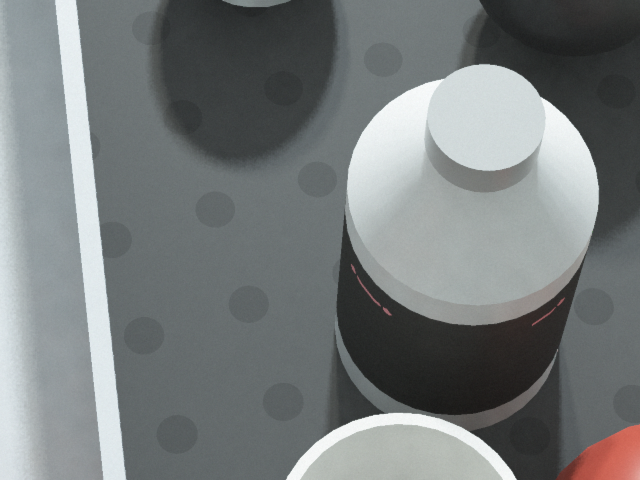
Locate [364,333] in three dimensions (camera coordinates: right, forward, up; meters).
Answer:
(0.013, 0.771, -0.026)

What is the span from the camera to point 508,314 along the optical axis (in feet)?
2.385

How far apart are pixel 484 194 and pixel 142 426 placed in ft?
0.509

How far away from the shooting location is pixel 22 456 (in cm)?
79.7

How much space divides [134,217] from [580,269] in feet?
0.506

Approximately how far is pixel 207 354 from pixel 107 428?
0.094m

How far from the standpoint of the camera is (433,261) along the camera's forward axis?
0.713 meters

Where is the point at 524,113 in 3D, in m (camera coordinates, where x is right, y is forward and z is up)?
(0.052, 0.692, 0.032)

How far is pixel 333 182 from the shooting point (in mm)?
839

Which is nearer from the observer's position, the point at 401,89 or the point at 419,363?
the point at 419,363

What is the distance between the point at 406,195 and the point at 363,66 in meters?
0.150

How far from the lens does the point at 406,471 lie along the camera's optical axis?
0.725m

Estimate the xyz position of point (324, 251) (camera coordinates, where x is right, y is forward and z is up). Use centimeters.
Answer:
(0.1, 82.9, -0.3)

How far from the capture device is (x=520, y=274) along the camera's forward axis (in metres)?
0.715

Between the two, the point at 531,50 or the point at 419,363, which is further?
the point at 531,50

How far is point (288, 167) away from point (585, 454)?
0.483 ft

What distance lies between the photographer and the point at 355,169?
729mm

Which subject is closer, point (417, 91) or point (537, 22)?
point (417, 91)

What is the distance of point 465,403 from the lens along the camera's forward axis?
2.574 feet

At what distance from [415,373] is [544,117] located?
10.7 cm

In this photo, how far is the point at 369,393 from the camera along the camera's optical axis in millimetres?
805
